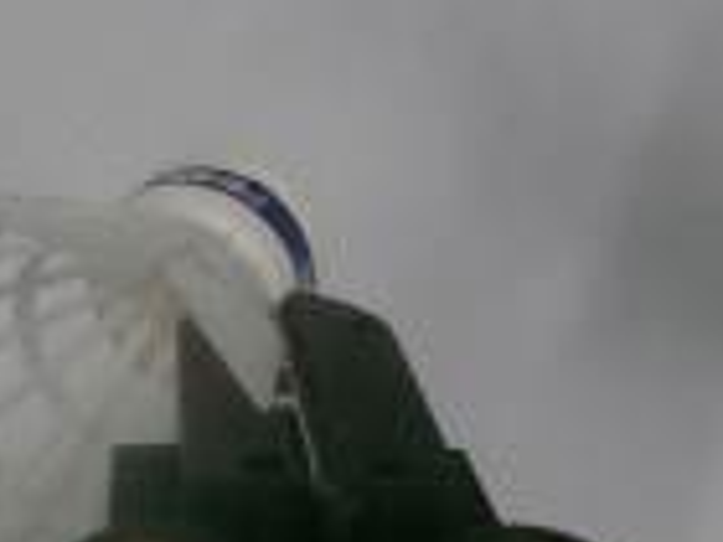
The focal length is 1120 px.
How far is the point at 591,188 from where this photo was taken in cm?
29.2

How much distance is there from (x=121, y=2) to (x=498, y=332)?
108 millimetres

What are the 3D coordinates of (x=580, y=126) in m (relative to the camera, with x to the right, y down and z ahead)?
(0.054, -0.037, 0.301)

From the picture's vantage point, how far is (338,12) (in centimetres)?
27.4

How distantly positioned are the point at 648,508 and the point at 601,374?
31 millimetres

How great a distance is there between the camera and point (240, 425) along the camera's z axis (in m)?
0.092

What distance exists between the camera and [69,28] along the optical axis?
0.227m

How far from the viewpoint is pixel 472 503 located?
0.275ft

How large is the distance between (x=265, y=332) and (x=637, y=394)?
15.7 cm

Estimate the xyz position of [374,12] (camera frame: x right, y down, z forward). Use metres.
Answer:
(0.002, -0.063, 0.281)

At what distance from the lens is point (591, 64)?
12.50 inches

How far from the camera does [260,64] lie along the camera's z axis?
252 millimetres

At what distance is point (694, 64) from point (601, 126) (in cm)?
5.4

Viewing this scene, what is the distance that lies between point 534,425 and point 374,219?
55 millimetres

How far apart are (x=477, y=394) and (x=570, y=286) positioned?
0.045 metres

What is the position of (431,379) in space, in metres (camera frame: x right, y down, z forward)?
(0.013, 0.022, 0.234)

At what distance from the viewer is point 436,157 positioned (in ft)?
0.876

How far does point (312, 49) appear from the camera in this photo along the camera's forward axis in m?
0.263
